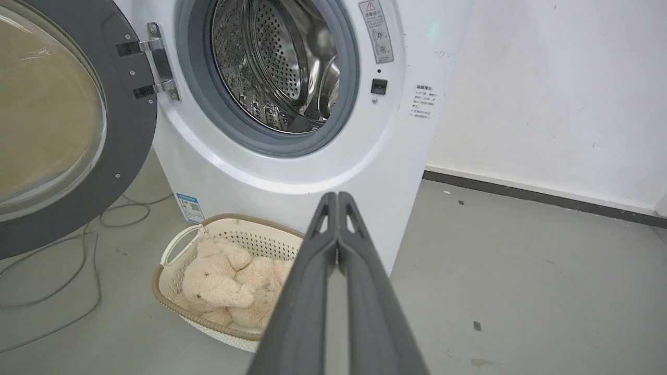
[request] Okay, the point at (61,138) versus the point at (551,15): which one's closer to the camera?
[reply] The point at (61,138)
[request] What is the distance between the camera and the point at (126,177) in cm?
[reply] 48.4 cm
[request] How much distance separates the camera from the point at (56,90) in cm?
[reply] 33.7 cm
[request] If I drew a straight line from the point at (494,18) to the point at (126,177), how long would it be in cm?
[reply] 97.0 cm
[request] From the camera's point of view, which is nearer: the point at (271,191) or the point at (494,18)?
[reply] The point at (271,191)
